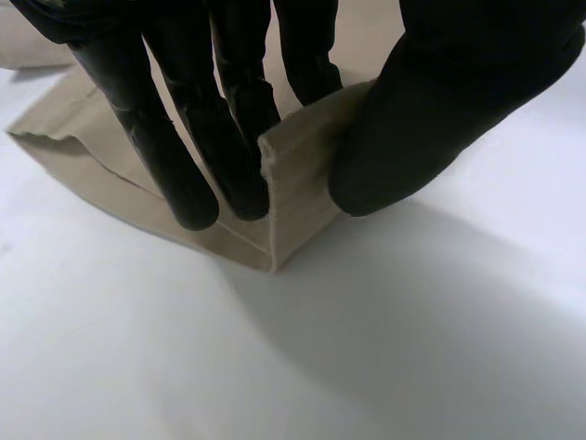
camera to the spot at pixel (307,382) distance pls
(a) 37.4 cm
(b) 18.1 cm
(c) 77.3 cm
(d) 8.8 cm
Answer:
(b)
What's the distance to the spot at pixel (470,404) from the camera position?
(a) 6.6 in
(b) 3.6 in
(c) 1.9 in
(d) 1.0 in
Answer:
(a)
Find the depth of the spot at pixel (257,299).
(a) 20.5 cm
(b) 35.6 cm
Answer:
(a)
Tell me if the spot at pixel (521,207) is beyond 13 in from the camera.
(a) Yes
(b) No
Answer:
(b)
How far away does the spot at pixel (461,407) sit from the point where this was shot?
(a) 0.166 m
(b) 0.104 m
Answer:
(a)
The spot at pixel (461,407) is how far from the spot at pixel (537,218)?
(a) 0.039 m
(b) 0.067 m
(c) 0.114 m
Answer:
(c)
